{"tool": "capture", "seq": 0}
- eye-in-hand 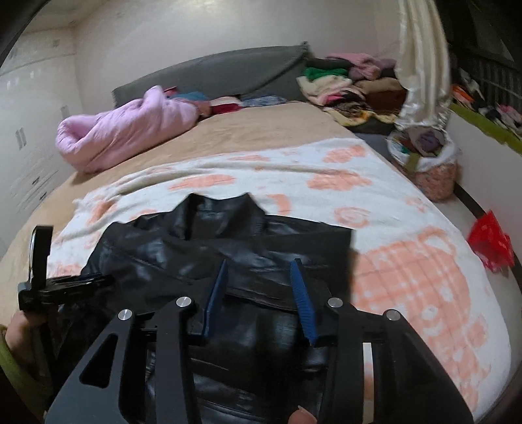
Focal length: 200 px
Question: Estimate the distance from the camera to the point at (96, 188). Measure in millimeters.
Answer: roughly 599 mm

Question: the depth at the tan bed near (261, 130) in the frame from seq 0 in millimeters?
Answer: roughly 853 mm

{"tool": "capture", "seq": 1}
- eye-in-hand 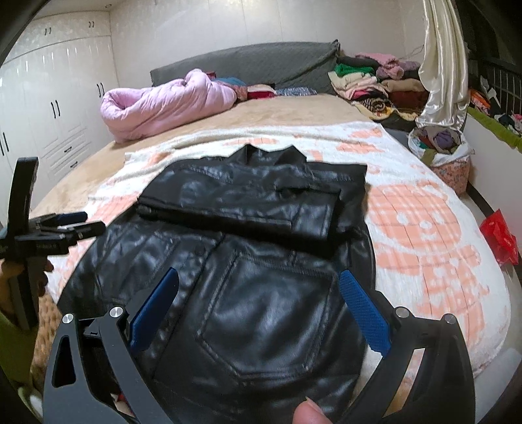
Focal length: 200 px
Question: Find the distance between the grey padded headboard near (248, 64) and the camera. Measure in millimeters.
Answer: roughly 1627 mm

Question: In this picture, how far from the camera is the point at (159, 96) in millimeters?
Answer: roughly 899 mm

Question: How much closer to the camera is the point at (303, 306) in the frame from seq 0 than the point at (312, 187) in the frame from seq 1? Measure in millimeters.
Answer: 203 mm

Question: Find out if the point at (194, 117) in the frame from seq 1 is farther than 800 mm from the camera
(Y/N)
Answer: Y

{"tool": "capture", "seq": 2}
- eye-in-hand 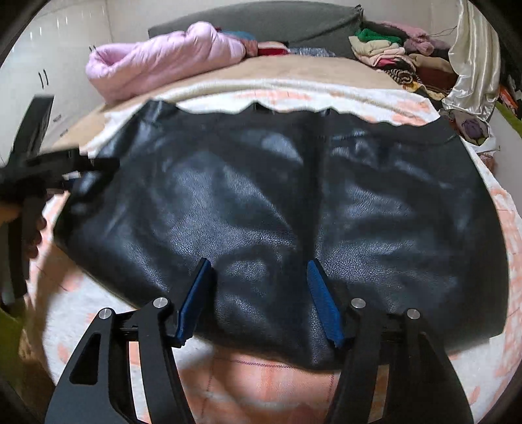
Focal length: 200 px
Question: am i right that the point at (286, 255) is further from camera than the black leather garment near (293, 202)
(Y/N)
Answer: N

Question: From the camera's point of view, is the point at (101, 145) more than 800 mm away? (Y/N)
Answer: N

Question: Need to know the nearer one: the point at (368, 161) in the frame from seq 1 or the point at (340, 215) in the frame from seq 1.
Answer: the point at (340, 215) in the frame from seq 1

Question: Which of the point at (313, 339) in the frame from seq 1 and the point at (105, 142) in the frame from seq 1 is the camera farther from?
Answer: the point at (105, 142) in the frame from seq 1

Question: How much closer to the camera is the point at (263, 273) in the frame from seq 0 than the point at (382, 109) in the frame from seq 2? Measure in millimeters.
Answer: 123 mm

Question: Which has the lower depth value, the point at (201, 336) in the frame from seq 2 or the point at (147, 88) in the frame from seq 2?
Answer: the point at (201, 336) in the frame from seq 2

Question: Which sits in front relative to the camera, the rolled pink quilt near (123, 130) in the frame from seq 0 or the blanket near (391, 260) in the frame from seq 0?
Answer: the blanket

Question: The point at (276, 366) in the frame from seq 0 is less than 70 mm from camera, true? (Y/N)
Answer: N

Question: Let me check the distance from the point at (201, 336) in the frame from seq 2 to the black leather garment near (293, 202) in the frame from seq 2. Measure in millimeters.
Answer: roughly 104 mm

